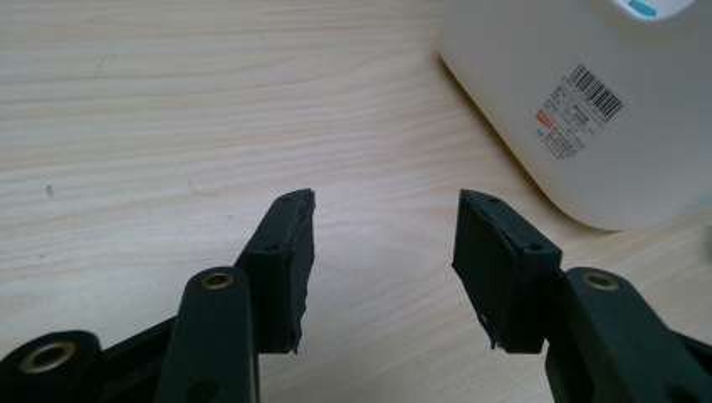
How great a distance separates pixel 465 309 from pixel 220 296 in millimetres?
108

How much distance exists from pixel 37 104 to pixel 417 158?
0.586ft

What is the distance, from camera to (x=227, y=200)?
15.3 cm

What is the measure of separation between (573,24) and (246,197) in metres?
0.148

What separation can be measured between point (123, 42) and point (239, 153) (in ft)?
0.331

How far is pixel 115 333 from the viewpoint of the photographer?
118mm

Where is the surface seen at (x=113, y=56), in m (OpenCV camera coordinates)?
(-0.126, -0.076, 0.189)

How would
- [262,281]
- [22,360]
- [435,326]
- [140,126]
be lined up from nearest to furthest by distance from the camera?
[22,360] → [262,281] → [435,326] → [140,126]

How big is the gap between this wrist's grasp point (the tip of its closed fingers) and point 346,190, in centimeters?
5.8

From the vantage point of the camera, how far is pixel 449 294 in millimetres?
147

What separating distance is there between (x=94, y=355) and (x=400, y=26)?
26.0cm

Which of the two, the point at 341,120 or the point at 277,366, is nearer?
the point at 277,366

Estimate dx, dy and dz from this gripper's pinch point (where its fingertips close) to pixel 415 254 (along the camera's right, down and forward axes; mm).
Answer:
(15, 16, 43)

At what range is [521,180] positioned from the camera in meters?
0.191

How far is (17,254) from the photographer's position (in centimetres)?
12.6

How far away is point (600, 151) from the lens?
14.4 cm

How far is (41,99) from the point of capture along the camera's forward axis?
165mm

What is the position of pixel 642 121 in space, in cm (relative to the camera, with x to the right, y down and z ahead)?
(10.3, -2.8, 12.9)

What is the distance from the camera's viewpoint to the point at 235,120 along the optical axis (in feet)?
0.588

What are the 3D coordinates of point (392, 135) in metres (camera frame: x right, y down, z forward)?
(0.020, -0.035, 0.193)

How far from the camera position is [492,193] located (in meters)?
0.183

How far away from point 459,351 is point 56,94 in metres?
0.210

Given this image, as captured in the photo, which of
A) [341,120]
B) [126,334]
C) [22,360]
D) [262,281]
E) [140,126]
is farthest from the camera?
[341,120]

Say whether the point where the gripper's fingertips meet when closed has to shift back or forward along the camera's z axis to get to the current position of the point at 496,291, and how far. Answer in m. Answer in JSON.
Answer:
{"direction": "back", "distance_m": 0.032}

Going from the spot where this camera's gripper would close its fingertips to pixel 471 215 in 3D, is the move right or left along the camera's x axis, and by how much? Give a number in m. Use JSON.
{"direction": "right", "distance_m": 0.020}

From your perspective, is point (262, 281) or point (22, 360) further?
point (262, 281)

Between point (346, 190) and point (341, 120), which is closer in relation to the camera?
point (346, 190)
